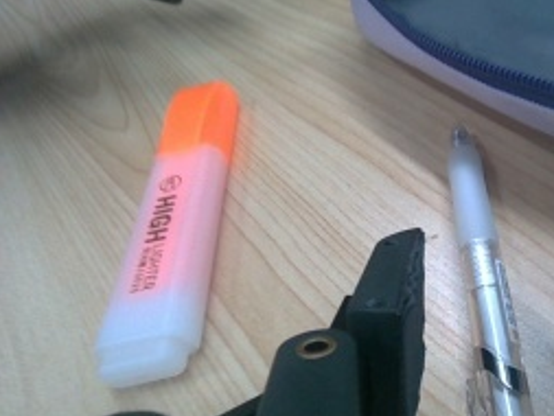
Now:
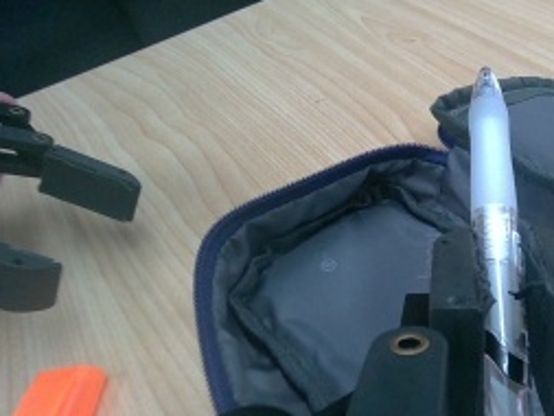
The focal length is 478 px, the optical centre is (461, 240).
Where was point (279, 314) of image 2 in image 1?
[410, 21]
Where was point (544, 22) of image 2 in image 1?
out of view
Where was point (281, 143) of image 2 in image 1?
out of view
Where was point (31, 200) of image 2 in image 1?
[114, 6]
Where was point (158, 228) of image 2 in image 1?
[252, 9]
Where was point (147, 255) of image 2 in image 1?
[251, 28]
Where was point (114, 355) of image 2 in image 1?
[240, 91]
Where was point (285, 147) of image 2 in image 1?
out of view
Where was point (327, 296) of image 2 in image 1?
[452, 11]
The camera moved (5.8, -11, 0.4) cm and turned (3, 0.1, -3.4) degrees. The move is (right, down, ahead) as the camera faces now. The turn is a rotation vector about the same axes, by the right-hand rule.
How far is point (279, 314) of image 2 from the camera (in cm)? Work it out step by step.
Match in image 1: (410, 21)
Lens distortion: small
Corrected for the turn = (410, 21) rotated by (-3, -0.1, 3.4) degrees = (422, 48)
Parallax in y = 48 - 314 = -266 px
Pixels from centre = 48 - 240 = -192 px
Depth = (focal length * move down - pixels from centre * move ahead) / parallax = (478 * (-11) - (-192) * 0.4) / (-266) = (-5258 - (-76.8)) / (-266) = -5181.2 / (-266) = 19.5 cm
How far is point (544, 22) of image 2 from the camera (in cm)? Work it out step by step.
Match in image 1: out of view, so can't triangulate
Depth by eye ~ 35.9 cm
